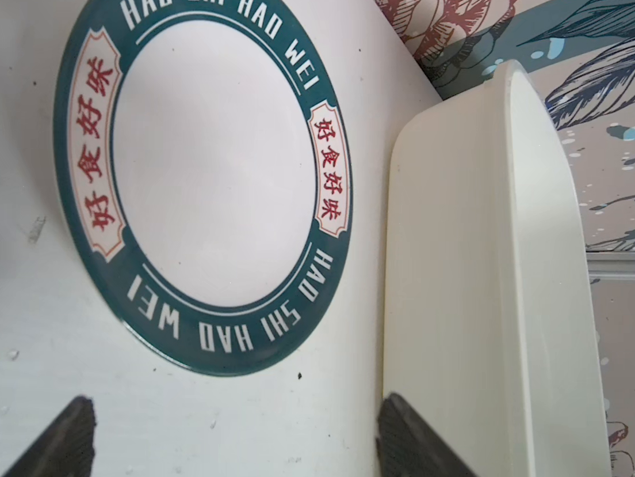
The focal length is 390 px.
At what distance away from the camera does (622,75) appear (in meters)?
0.454

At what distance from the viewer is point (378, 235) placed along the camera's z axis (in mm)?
315

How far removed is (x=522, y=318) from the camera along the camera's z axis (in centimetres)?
24.1

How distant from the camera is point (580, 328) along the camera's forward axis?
0.504m

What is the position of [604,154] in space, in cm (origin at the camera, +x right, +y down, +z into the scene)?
(36.2, -10.8, 59.1)

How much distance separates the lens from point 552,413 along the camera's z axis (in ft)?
1.625

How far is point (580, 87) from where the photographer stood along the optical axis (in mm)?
473

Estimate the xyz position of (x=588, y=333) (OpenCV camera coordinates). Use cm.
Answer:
(27.8, 8.9, 50.1)

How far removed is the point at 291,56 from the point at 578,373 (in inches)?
17.87

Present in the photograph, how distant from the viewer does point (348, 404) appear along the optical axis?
0.891 ft

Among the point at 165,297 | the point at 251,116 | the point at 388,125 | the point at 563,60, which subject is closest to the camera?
the point at 165,297

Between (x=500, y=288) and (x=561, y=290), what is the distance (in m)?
0.316

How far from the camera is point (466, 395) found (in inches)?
9.96

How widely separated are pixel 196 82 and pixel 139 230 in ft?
0.236

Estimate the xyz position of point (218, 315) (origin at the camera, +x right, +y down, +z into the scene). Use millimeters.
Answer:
(-46, 32, 174)

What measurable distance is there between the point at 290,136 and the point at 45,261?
0.145 m

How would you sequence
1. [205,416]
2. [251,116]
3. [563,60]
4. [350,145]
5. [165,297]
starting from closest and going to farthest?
[165,297], [205,416], [251,116], [350,145], [563,60]

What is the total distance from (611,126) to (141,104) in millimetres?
571

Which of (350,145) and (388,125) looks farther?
(388,125)

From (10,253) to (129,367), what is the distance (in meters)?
0.060

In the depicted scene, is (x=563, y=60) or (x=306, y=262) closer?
(x=306, y=262)

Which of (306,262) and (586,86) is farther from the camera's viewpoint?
(586,86)

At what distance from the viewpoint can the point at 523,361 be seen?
0.775 feet
